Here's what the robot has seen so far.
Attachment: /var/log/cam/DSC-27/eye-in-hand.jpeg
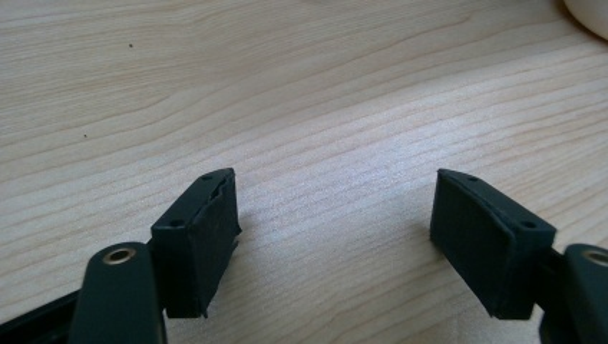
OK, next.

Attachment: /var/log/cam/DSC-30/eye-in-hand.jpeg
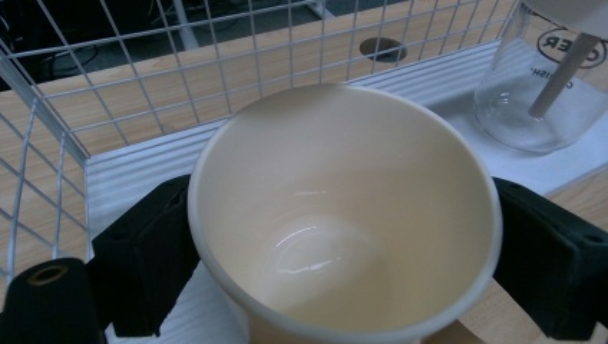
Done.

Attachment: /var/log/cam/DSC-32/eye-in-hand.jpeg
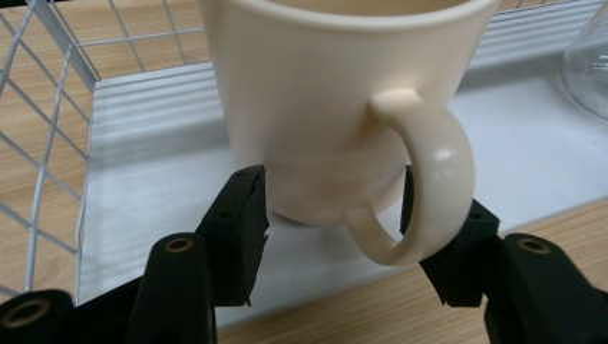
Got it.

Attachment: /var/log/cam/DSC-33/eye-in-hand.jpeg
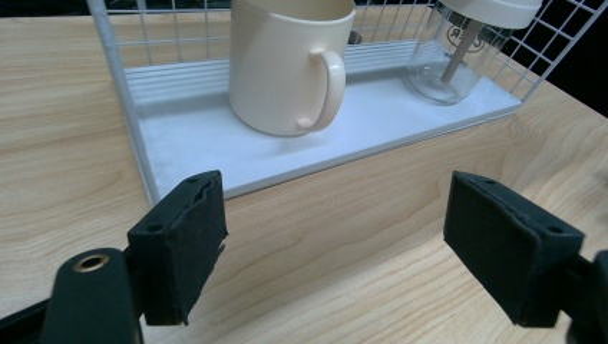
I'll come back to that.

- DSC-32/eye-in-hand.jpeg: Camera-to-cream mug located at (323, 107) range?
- 7.0 centimeters.
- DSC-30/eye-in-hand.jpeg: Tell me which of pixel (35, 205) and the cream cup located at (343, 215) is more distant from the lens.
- Pixel (35, 205).
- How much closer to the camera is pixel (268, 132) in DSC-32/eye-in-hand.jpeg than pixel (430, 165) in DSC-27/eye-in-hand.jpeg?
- 3.8 centimeters.
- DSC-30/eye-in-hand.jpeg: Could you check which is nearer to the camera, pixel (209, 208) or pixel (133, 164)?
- Pixel (209, 208).
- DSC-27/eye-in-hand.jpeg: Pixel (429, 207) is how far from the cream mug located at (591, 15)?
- 13.5 centimeters.
